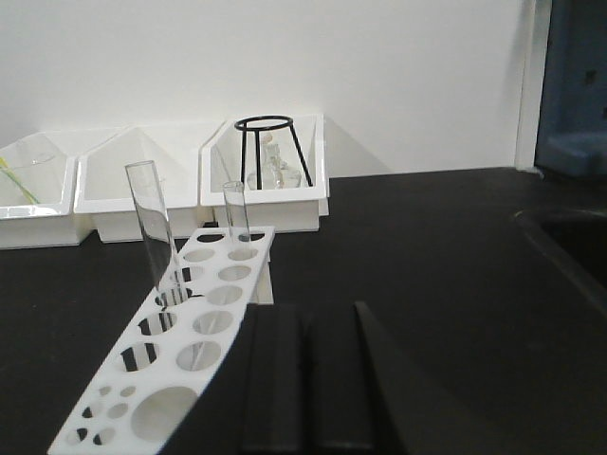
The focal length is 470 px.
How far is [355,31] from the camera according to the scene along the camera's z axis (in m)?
0.71

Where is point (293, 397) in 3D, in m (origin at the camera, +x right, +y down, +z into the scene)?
(-0.002, 0.030, 0.077)

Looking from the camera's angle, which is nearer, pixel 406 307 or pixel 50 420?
pixel 50 420

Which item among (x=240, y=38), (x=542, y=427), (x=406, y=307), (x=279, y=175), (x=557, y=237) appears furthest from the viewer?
(x=240, y=38)

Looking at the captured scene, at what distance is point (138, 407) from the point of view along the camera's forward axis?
22.0cm

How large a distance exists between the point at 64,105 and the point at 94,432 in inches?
26.88

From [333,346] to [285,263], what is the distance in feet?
1.44

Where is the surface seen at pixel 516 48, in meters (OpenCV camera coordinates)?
(0.319, -0.245, 0.710)

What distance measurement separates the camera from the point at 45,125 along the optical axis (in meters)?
0.78

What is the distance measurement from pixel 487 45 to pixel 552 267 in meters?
0.38

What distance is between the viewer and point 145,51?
728 millimetres

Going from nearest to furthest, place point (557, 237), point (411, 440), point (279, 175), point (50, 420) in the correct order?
point (411, 440), point (50, 420), point (557, 237), point (279, 175)

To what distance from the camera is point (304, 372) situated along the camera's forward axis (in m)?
0.09

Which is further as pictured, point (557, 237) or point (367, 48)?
point (367, 48)

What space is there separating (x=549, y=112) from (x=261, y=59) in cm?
44.6

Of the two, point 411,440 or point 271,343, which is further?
point 271,343

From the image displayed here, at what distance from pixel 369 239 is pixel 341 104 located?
272mm

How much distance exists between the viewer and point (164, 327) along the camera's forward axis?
0.911 ft

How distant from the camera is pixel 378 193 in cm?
70.8

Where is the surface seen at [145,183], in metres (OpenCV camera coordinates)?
(-0.090, -0.017, 0.270)

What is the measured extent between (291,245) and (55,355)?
268 millimetres

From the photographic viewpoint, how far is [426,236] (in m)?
0.56

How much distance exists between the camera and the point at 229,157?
0.69 m
